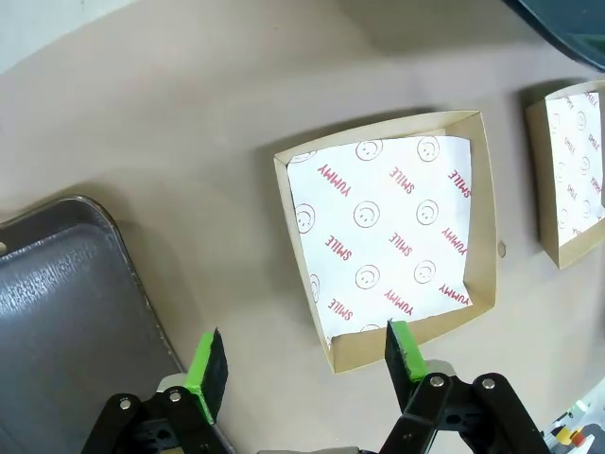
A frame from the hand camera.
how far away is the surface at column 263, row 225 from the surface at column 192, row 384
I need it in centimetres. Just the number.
12.4

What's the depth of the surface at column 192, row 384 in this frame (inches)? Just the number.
3.8

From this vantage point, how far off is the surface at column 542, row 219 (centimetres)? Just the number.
24.4

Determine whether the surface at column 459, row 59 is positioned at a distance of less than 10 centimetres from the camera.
No.

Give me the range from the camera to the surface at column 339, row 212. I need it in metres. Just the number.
0.213

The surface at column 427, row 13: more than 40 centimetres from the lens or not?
No.

